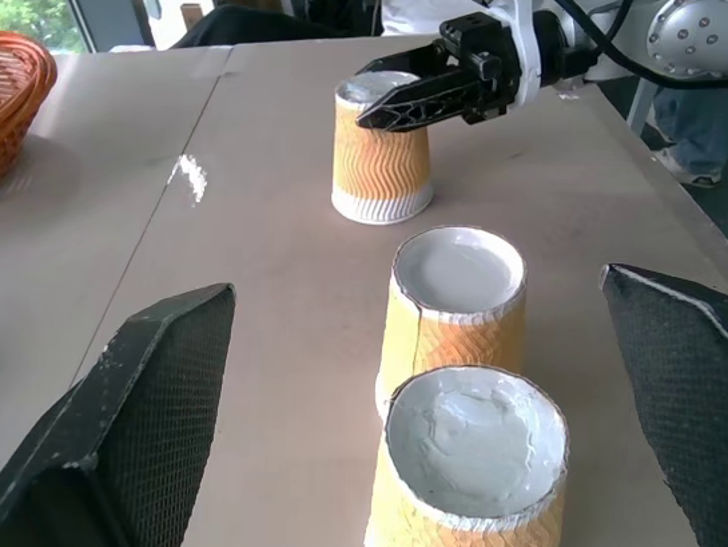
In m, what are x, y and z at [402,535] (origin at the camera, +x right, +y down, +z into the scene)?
(0.012, 0.080, 0.162)

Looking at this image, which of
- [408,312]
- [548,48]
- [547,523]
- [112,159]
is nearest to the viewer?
[547,523]

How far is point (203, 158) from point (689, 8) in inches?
14.11

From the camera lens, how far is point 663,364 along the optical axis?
0.081 metres

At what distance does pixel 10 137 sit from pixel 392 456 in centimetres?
40.4

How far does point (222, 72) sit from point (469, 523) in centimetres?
55.7

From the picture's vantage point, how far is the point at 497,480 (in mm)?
146

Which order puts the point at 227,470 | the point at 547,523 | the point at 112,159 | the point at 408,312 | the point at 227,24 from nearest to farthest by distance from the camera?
1. the point at 547,523
2. the point at 408,312
3. the point at 227,470
4. the point at 112,159
5. the point at 227,24

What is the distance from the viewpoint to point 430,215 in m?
0.371

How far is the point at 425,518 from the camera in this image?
5.83 inches

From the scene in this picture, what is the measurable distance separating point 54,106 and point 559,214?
0.497m

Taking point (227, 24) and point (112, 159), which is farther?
point (227, 24)

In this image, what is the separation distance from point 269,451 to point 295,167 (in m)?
0.249

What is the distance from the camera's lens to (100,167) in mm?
443

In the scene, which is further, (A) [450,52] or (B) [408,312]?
(A) [450,52]

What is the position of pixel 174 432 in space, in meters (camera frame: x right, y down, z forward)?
(-0.026, 0.022, 0.072)

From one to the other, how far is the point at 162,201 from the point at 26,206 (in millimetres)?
105

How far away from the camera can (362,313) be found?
12.06 inches

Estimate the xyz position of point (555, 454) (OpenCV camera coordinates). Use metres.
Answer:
(0.053, 0.050, 0.145)

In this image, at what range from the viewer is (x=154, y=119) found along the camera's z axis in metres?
0.505

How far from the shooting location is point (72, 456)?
0.057 meters

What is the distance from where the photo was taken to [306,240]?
359 mm

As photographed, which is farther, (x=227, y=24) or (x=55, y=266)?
(x=227, y=24)
